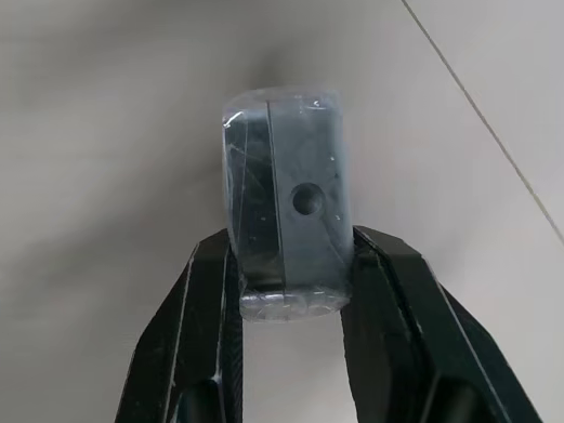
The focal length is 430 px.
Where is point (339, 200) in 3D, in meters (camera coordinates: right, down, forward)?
(0.011, -0.002, 0.081)

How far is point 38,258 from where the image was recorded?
105 millimetres

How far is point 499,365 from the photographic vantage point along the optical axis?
63 millimetres

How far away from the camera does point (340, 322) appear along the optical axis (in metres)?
0.095

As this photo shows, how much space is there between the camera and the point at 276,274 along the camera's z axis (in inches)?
3.16

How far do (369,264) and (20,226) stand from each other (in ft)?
0.287

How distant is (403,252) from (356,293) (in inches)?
0.43

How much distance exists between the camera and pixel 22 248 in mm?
104

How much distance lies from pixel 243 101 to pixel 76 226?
0.059 m

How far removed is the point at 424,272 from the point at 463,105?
0.368 feet

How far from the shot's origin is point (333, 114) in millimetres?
83

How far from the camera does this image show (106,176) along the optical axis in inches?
4.42

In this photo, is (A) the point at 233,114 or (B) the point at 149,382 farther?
(A) the point at 233,114

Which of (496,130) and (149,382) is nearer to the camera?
(149,382)

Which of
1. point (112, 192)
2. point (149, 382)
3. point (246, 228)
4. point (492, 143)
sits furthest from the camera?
point (492, 143)

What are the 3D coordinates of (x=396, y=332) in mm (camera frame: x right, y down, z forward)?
(17, 18, 63)

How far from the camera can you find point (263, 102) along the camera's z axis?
0.267 feet

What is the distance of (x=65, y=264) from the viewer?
106 mm

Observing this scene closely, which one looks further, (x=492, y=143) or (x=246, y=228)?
(x=492, y=143)

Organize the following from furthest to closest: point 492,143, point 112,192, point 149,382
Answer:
1. point 492,143
2. point 112,192
3. point 149,382

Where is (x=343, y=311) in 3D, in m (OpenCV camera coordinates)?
(0.013, 0.021, 0.092)
